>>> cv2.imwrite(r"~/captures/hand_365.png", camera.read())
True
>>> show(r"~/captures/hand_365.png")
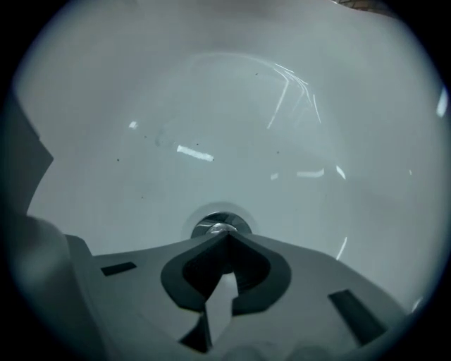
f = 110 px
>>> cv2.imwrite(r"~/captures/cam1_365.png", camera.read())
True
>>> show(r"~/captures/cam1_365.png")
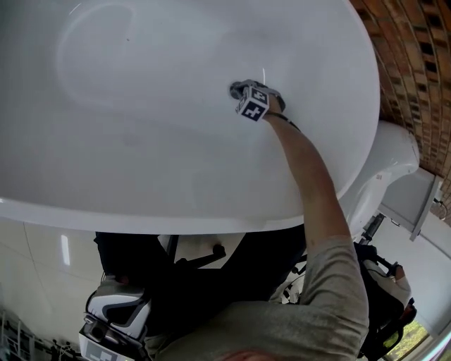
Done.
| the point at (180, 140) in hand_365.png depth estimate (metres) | 0.20 |
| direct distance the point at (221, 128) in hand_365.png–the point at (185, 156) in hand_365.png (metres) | 0.10 |
